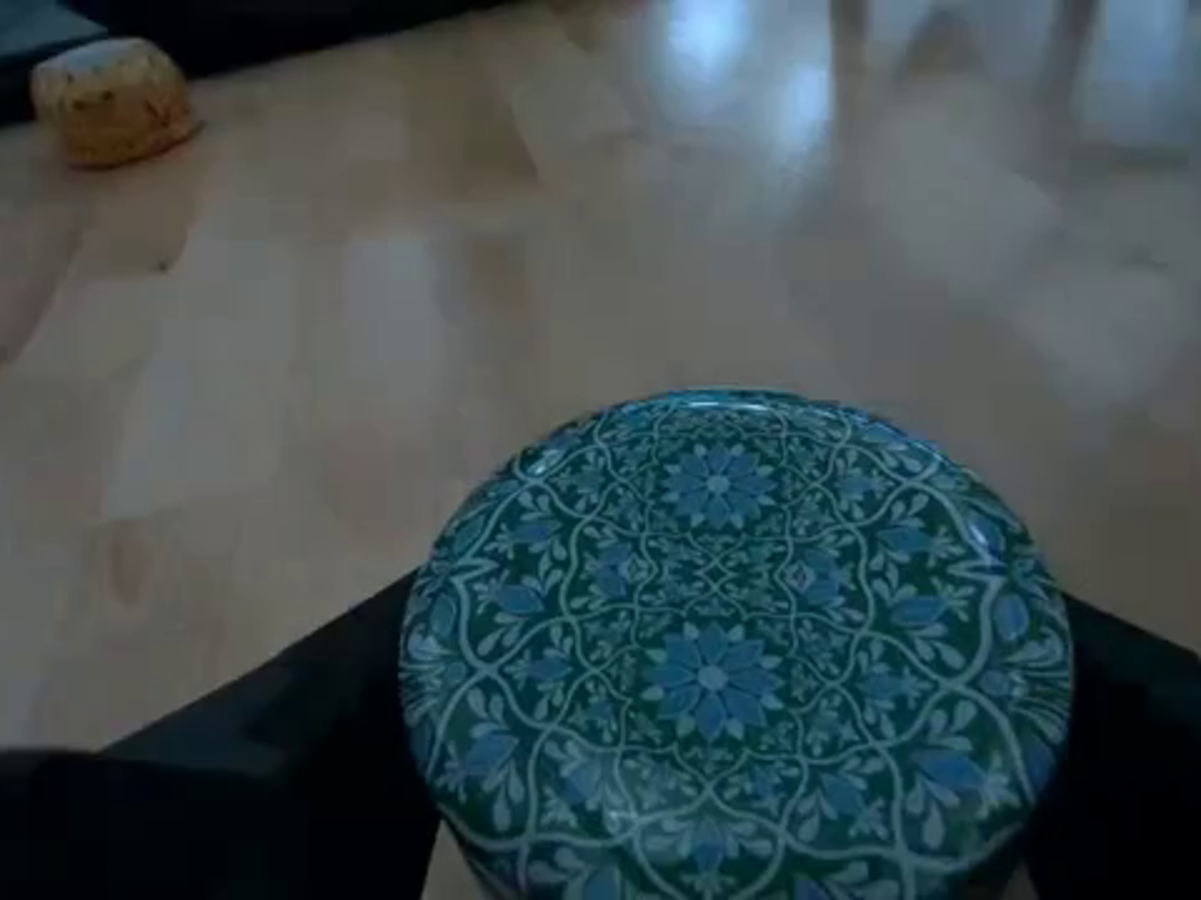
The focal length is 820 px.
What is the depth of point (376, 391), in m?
0.217
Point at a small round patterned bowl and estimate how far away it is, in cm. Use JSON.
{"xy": [736, 648], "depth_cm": 7.1}
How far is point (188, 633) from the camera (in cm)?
16.2
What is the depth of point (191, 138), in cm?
40.5
